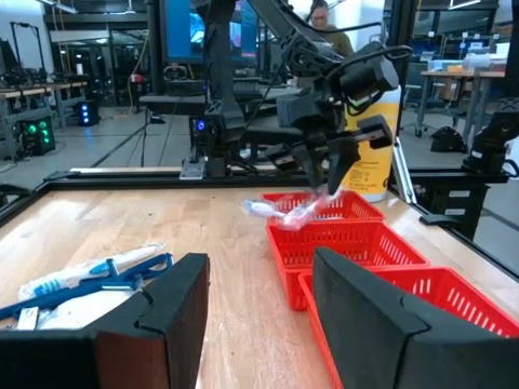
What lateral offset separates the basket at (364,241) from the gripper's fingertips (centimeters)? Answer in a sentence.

Lining my fingers up with the basket at (364,241) takes a sideways move of 16.9 cm to the right.

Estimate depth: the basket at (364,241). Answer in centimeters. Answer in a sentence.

The basket at (364,241) lies at roughly 45.7 cm from the camera.

